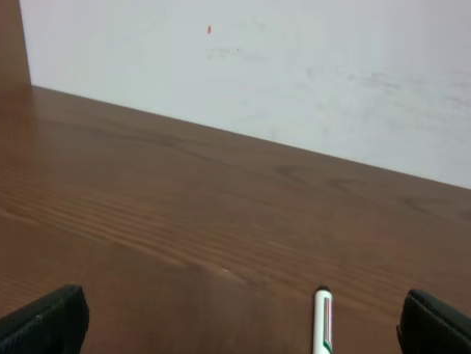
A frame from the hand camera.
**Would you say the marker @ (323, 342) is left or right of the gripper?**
Right!

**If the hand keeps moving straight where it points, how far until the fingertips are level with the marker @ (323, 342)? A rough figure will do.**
The marker @ (323, 342) is 11 cm ahead.

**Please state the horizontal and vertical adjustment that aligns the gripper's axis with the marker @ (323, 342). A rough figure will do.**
It's 7 cm to the right and 16 cm down.

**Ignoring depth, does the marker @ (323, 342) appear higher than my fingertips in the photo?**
No.

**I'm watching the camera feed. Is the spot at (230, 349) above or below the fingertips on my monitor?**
The spot at (230, 349) appears below the fingertips in the picture.

